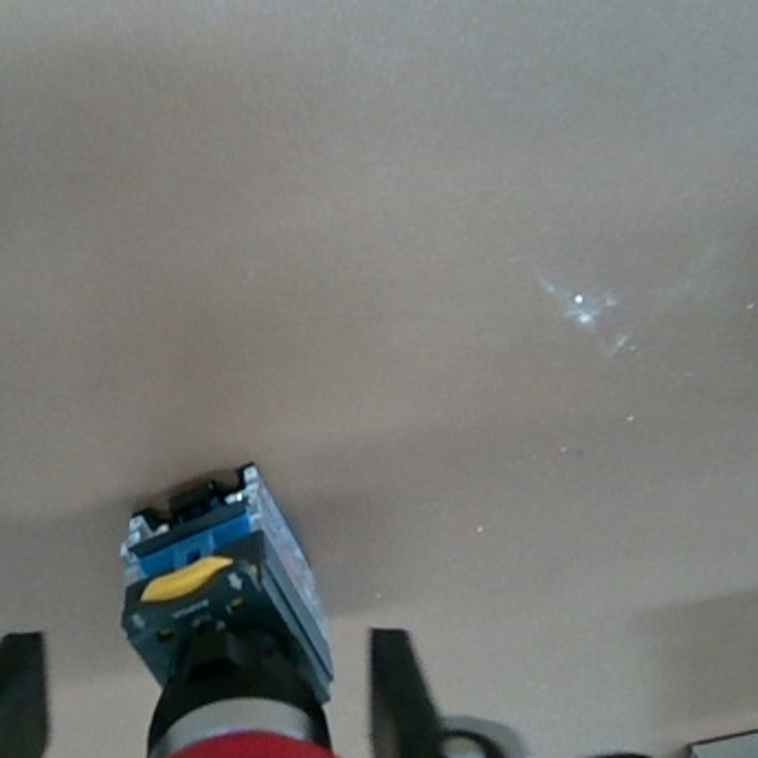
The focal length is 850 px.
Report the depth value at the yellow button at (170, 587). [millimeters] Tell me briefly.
It's about 145 mm away.
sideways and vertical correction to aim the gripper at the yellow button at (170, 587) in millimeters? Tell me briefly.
About 5 mm to the left and 23 mm up.
